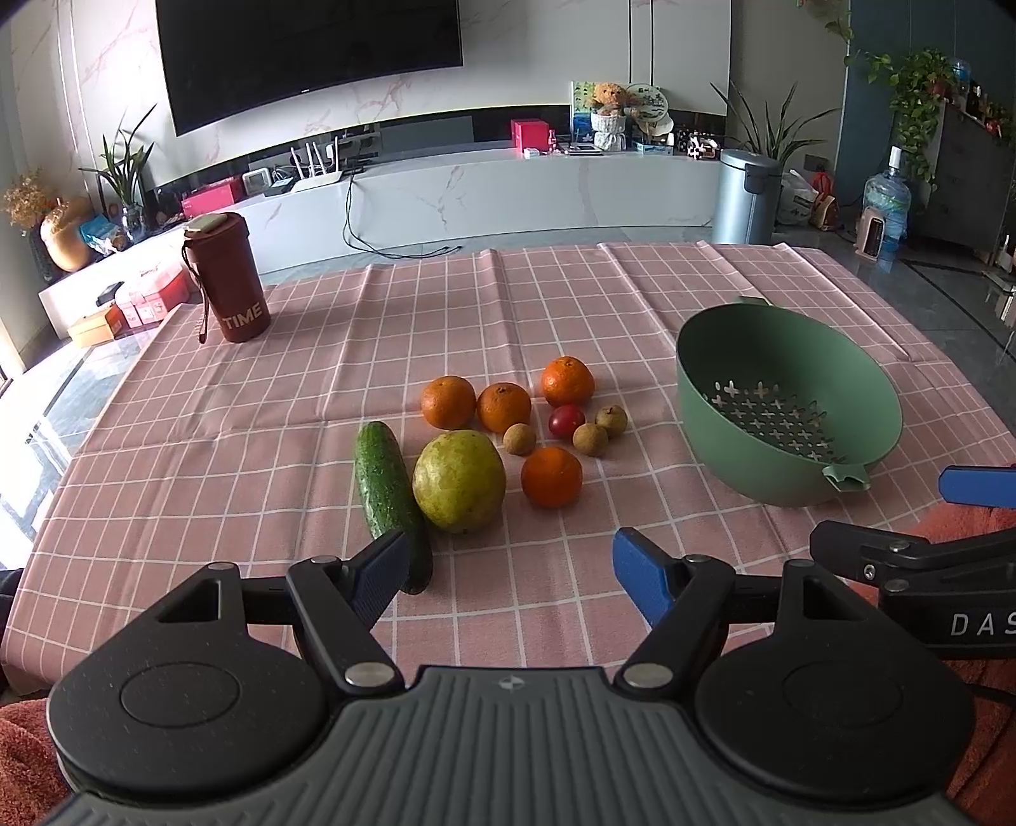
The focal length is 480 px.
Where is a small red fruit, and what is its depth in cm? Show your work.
Position in the image: (566, 420)
Edge pixels: (553, 436), (577, 406)
Span in pixels = sqrt((577 - 553)^2 + (436 - 406)^2) = 38 px
Physical span ≈ 3.0 cm
Depth = focal length * physical span / span in pixels = 480 * 3.0 / 38 = 37.9 cm
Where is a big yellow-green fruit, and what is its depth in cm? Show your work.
Position in the image: (460, 483)
Edge pixels: (449, 432), (469, 531)
Span in pixels = sqrt((469 - 449)^2 + (531 - 432)^2) = 101 px
Physical span ≈ 6.5 cm
Depth = focal length * physical span / span in pixels = 480 * 6.5 / 101 = 30.9 cm
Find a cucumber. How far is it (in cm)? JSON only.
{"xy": [382, 480], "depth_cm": 31.0}
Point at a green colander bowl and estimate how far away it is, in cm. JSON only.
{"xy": [788, 411], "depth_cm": 38.7}
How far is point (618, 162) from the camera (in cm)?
158.6
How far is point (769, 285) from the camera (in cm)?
56.8
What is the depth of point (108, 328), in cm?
142.1
